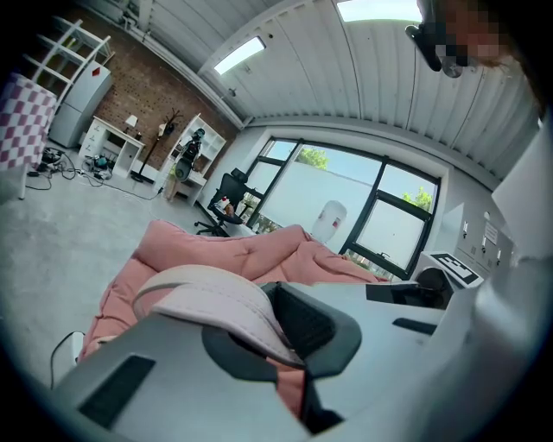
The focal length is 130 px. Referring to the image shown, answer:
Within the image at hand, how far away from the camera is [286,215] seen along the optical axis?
2791 mm

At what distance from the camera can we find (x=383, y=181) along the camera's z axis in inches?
78.82

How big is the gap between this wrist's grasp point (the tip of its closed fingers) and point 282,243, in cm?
59.8

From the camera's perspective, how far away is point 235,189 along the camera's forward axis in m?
2.669

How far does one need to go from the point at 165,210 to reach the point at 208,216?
1.304 meters

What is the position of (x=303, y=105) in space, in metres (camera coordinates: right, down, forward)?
(0.572, -2.539, 2.411)

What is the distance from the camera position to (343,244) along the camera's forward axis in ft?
6.685

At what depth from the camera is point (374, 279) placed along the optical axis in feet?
1.334

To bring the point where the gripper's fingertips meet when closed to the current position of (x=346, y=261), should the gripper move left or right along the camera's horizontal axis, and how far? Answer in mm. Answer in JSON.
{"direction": "right", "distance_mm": 292}

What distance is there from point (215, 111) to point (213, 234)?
146.87 inches

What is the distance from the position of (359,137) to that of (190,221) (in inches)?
148.27

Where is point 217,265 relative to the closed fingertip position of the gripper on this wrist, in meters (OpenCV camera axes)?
(-0.278, 0.157, 0.425)

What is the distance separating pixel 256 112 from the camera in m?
3.399

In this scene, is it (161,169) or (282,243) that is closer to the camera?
(282,243)

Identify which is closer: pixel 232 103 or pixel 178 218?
pixel 178 218

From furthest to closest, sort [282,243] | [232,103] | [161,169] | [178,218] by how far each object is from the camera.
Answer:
[232,103], [161,169], [178,218], [282,243]

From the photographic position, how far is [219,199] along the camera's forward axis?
2.258m

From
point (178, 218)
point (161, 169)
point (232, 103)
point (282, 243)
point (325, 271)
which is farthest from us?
point (232, 103)

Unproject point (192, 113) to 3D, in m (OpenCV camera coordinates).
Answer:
(-2.417, -2.949, 2.723)

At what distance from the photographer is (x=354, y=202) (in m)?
2.166

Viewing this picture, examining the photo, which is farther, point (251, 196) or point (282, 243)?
point (251, 196)

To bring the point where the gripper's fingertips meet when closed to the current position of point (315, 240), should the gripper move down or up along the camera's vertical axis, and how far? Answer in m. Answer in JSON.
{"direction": "down", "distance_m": 0.074}

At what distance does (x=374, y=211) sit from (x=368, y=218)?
0.178 m

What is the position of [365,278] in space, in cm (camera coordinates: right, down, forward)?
(32.5, 22.5, 41.2)

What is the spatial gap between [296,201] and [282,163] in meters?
1.145

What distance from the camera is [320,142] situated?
2.829m

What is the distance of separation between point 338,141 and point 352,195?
4.210 ft
